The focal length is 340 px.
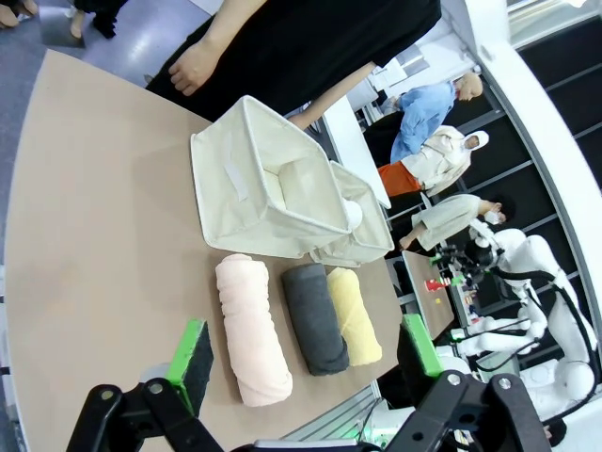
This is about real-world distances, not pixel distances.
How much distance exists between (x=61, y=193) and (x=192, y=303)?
8.84 inches

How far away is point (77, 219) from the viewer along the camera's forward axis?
0.339 metres

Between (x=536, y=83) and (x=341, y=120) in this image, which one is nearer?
(x=341, y=120)

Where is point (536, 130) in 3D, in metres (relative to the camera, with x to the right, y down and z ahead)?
(2.852, -1.217, 3.292)

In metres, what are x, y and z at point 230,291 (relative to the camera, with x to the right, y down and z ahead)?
(-0.095, 0.083, 0.461)

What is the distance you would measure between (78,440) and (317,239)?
59.3 cm

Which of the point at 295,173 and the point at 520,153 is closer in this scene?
the point at 295,173

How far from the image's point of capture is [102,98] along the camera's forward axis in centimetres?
42.7

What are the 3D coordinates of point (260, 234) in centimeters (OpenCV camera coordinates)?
(-6.3, 0.4, 53.9)

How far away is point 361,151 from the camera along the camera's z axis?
1.713 m

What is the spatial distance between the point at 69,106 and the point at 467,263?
0.972 meters

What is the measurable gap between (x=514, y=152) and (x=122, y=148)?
439.2cm

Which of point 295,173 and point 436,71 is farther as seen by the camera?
point 436,71

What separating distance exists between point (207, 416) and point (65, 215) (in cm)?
29.9

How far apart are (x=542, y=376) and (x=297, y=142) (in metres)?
4.132

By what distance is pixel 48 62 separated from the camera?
349 millimetres

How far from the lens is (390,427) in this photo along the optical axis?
3.017ft

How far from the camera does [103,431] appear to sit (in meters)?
0.072

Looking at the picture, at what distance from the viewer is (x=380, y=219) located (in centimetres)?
98.2

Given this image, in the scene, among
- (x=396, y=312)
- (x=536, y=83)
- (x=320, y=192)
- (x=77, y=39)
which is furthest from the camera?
(x=536, y=83)

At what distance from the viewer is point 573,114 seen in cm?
303.9

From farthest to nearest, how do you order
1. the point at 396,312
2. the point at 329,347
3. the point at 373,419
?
the point at 396,312 > the point at 373,419 > the point at 329,347

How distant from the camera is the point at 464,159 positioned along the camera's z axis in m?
2.903
